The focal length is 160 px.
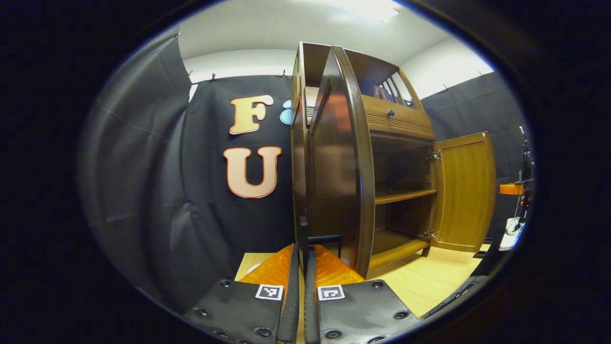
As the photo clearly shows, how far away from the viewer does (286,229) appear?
0.837 m

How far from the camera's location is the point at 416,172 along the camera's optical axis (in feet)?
1.908

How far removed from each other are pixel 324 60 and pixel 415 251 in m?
1.100

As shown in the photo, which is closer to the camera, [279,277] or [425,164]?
[279,277]

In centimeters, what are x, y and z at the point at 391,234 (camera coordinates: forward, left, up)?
(67.2, -46.8, -36.7)

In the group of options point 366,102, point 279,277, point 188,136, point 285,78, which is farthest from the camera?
point 285,78

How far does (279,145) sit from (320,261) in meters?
0.775

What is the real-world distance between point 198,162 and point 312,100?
2.477 ft

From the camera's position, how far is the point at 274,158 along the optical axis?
80.3cm

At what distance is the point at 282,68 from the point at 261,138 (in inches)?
28.53

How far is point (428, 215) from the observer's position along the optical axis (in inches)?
19.14

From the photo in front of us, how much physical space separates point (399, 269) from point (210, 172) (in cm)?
110.4

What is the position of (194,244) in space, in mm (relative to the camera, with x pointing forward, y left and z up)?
(582, 593, -428)

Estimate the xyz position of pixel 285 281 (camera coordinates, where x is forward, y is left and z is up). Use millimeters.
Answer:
(68, 11, -72)

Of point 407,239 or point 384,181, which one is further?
point 384,181

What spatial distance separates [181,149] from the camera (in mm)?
650

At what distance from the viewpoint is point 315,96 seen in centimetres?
38.7

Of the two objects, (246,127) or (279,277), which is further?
(246,127)

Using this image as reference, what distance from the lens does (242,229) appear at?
2.602 ft

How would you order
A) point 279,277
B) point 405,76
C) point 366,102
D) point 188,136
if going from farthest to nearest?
point 188,136, point 405,76, point 366,102, point 279,277

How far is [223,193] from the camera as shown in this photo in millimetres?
774

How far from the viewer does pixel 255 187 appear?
782mm

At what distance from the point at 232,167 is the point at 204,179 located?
207 millimetres
